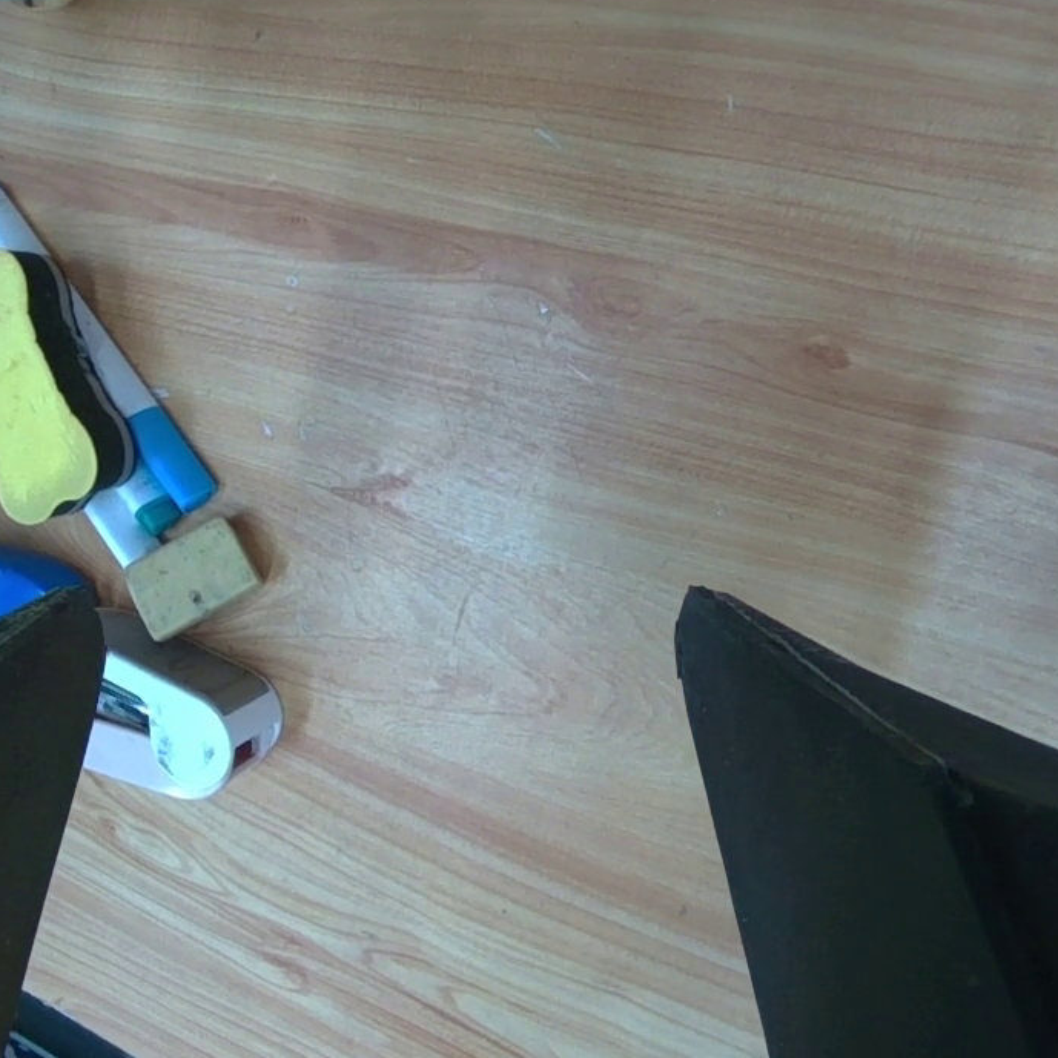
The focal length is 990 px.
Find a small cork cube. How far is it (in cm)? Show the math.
Location: (194, 578)
Edges: (136, 609), (243, 549)
Apparent size = √((243 − 136)² + (609 − 549)²) = 123 px
Physical size ≈ 3.3 cm
Depth = focal length × physical size / apparent size = 990 × 3.3 / 123 = 26.6 cm
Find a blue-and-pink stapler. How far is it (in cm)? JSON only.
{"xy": [180, 725], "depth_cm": 26.0}
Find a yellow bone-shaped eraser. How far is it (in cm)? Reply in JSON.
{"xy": [23, 389], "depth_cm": 26.5}
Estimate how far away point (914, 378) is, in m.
0.21
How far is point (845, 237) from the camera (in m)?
0.21
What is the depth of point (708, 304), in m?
0.22
